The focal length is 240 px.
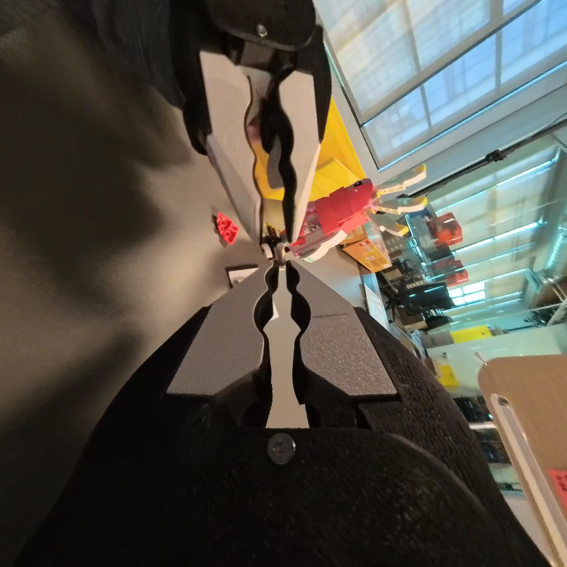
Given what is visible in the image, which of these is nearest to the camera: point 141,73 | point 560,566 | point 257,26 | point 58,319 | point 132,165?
point 58,319

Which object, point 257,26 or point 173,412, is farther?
point 257,26

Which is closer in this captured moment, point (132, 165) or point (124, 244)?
point (124, 244)

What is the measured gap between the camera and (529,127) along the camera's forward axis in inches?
101.28

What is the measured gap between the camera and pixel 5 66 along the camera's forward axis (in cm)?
12.6

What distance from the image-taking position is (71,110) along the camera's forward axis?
0.147 m

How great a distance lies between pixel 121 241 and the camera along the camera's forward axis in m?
0.144

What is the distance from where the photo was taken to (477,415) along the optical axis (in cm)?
439.9

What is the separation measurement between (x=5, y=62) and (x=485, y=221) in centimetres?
576.8

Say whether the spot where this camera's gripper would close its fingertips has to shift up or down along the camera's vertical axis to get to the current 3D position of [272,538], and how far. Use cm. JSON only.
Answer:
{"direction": "down", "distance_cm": 5.5}

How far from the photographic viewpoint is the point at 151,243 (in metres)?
0.161

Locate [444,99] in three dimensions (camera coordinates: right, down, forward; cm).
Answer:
(181.2, -207.5, 268.1)

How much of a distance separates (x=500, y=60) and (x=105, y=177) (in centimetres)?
391.3

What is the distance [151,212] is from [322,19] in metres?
3.007

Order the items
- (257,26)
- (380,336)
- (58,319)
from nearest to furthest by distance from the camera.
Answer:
(380,336) < (58,319) < (257,26)

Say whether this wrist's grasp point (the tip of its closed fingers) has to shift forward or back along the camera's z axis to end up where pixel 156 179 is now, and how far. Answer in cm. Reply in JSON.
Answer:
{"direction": "forward", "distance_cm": 2.9}

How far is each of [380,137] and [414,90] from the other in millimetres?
522

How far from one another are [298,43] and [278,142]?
51mm

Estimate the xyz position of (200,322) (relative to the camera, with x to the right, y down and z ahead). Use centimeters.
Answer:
(-3.1, 1.5, 8.9)

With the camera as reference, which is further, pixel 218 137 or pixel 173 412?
pixel 218 137

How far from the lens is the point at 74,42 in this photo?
16.4 cm

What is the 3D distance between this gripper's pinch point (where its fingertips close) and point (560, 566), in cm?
46.7

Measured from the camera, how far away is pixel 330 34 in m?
2.173

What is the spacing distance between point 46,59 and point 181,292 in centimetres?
16.2

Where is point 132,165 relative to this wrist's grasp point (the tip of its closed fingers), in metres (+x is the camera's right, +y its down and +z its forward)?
(-0.107, -0.070, 0.015)

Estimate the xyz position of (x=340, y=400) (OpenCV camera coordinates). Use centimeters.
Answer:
(1.5, 3.2, 6.5)

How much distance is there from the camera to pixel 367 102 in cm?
264.6
